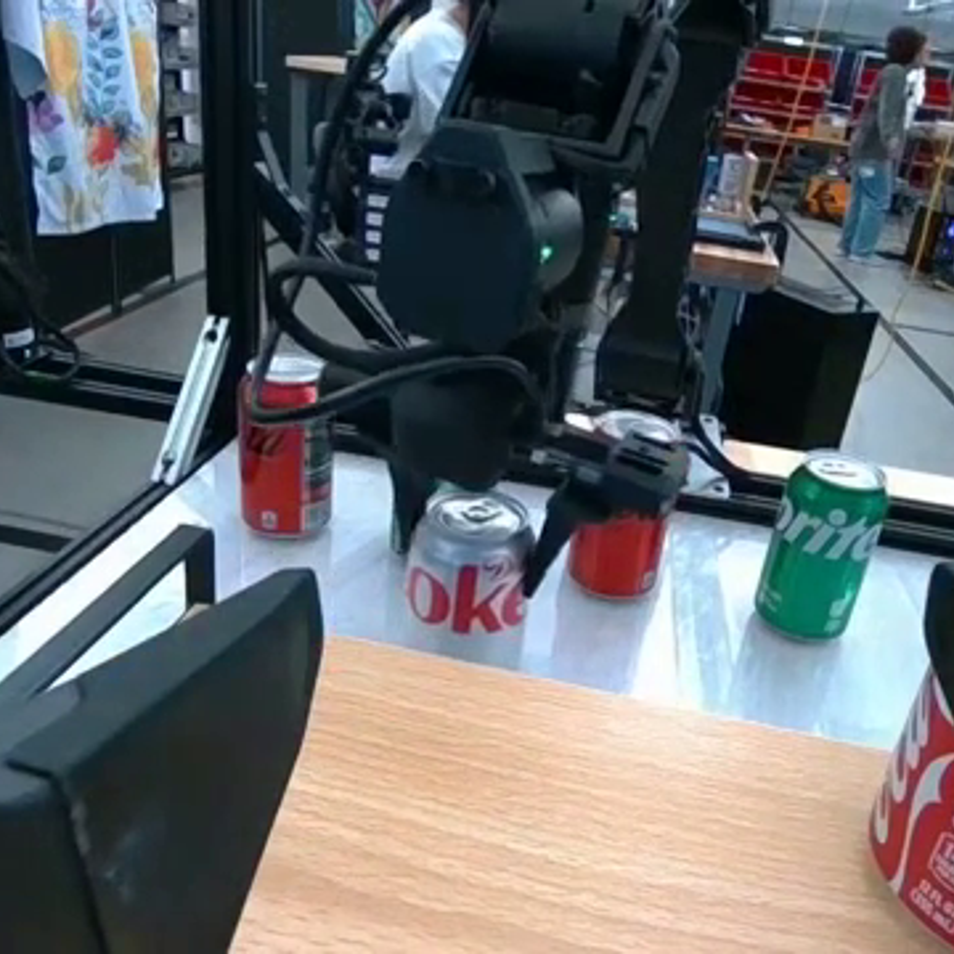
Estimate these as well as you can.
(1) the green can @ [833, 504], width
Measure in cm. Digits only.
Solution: 6.0
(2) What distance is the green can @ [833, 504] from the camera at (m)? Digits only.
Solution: 0.542
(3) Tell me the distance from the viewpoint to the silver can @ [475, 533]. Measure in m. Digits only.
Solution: 0.440
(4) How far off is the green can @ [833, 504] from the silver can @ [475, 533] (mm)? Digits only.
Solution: 240
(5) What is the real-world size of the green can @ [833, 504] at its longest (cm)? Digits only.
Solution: 12.8
